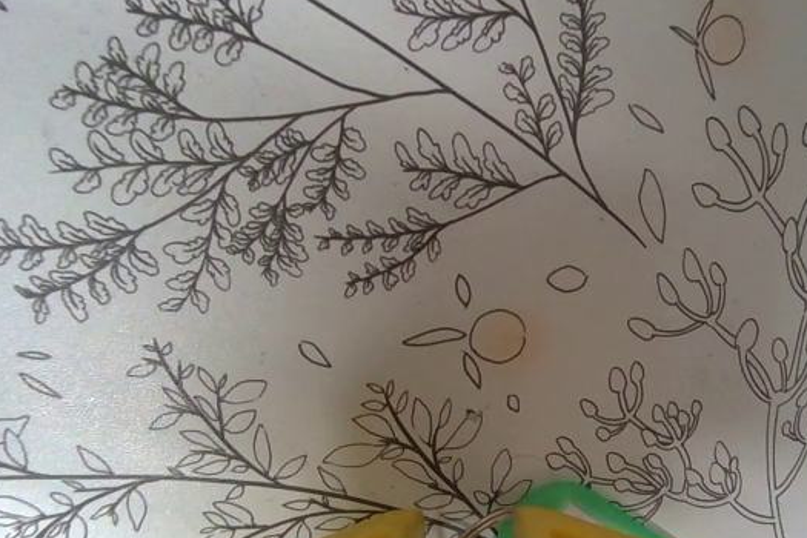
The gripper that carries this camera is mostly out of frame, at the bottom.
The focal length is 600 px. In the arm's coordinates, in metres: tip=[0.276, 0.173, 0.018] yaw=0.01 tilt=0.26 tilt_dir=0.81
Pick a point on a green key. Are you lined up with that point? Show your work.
Green key: pixel (589, 501)
Going straight down, the gripper lands at: (460, 507)
Gap right in the picture ~ 0.023 m
Gap up in the picture ~ -0.001 m
Picture right, in the arm's axes = (cos(yaw), sin(yaw)) = (cos(0.01), sin(0.01)) = (1.000, 0.010)
Picture up, in the arm's axes = (-sin(yaw), cos(yaw)) = (-0.010, 1.000)
Move = gap right * picture right + gap up * picture up = 0.023 * (1.000, 0.010) + (-0.001) * (-0.010, 1.000) = (0.023, -0.001) m
Goal = tip + move = (0.276, 0.173) + (0.023, -0.001) = (0.299, 0.172) m
Distance to move = sqrt(0.023**2 + (-0.001)**2) = 0.023 m
Lined up (within 0.02 m)? 0.023 >= 0.02, so no
